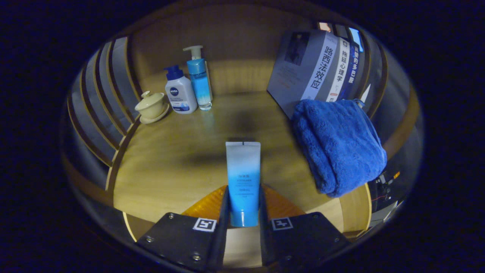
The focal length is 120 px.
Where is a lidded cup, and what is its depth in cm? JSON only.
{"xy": [151, 106], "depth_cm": 21.5}
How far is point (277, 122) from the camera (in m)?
0.25
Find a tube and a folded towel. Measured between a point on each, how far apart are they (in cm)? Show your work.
Tube: pixel (243, 182), depth: about 12.4 cm
Folded towel: pixel (337, 146), depth: about 13.0 cm
Offset across the image: about 12.9 cm
Depth offset = 13.0 - 12.4 = 0.6 cm
Distance = sqrt(offset across the image^2 + depth offset^2) = sqrt(12.9^2 + 0.6^2) = 12.9 cm
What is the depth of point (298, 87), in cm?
21.1
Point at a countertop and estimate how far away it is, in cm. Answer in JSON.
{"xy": [170, 159], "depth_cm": 18.6}
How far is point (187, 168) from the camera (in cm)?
17.6
